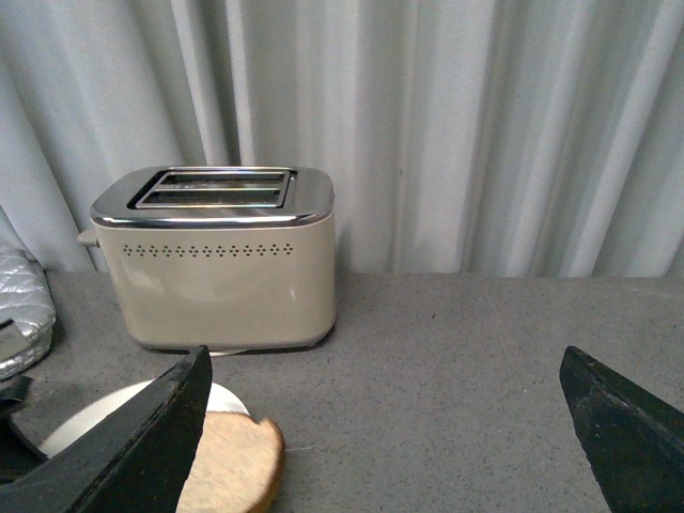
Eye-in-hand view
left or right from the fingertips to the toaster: Left.
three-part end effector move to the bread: 10 cm left, 24 cm down and 13 cm forward.
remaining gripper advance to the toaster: 30 cm.
